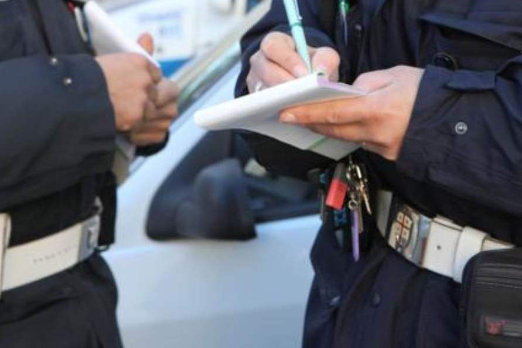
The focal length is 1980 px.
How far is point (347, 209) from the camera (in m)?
2.383
